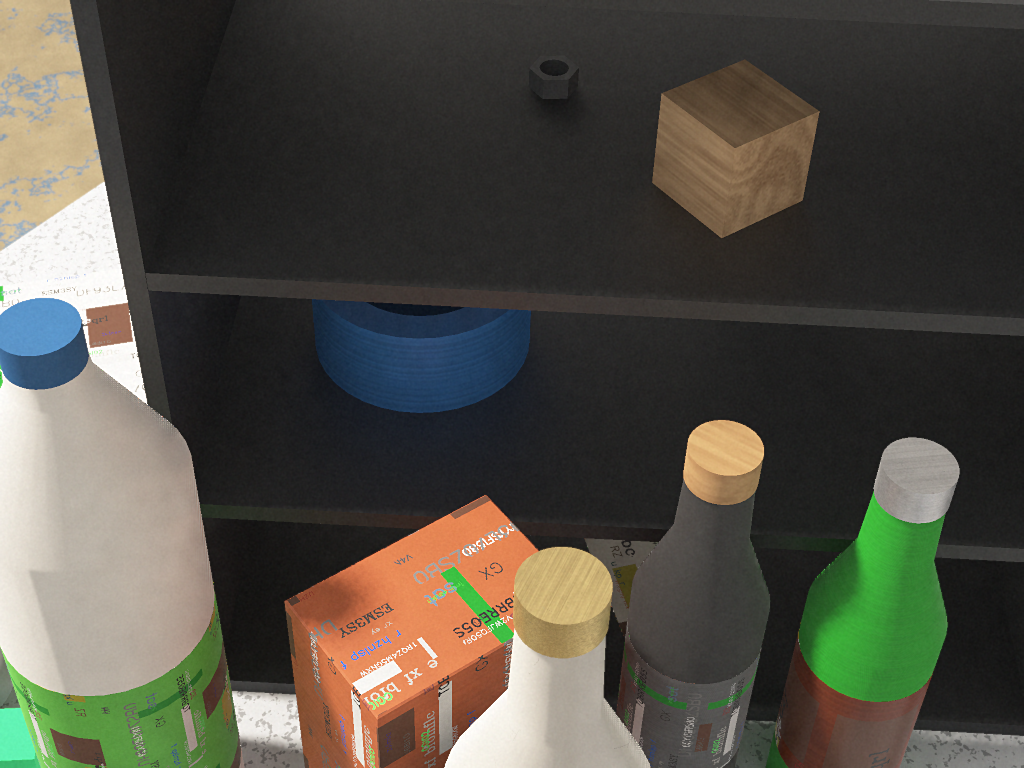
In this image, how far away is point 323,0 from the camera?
0.766 metres

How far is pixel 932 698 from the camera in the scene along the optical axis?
2.660 feet

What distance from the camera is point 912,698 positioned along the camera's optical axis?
68.8 centimetres

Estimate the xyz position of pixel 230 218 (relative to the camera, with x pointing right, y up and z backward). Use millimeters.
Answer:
(-114, 67, -645)

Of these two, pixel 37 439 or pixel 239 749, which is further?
pixel 239 749

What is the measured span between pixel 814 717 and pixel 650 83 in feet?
0.959

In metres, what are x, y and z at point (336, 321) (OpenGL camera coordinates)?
(-0.081, 0.029, -0.739)

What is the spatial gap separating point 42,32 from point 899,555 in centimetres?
210.6

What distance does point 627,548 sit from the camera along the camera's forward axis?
875 mm

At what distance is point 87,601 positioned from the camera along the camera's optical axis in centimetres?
58.7

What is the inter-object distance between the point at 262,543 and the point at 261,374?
0.444ft

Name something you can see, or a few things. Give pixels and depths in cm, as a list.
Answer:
- block (733,147): 61.3 cm

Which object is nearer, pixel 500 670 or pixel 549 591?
pixel 549 591

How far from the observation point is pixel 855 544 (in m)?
0.663

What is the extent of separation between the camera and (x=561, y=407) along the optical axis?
30.04 inches

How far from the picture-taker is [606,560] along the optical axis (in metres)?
0.869

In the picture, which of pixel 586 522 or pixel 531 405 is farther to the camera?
pixel 531 405

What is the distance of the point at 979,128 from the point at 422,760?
36.2cm
